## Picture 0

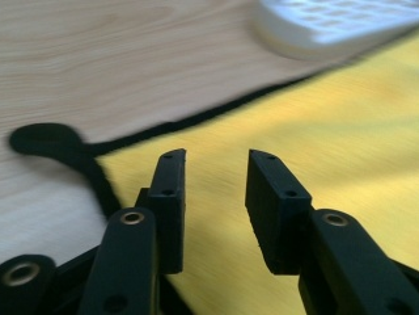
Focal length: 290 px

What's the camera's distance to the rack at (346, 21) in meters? 0.220 m.
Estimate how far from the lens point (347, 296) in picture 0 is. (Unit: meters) 0.052 m.
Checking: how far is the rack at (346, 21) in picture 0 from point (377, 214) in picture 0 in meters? 0.149 m.
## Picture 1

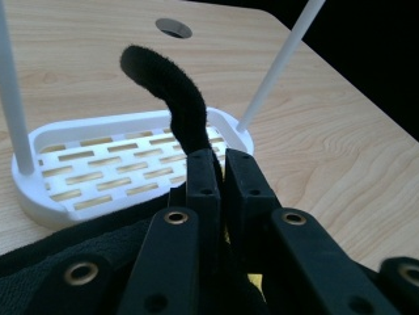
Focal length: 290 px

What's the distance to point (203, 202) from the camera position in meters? 0.076 m.
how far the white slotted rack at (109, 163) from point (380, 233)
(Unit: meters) 0.235 m.
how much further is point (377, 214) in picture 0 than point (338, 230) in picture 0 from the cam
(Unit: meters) 0.083 m.
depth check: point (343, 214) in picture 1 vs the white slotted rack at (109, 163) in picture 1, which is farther Point (343, 214) in picture 1.
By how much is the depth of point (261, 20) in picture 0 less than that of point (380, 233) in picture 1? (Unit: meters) 0.057 m.
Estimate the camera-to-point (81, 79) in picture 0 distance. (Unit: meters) 0.162 m.
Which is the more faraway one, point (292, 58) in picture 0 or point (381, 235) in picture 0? Point (292, 58) in picture 0.
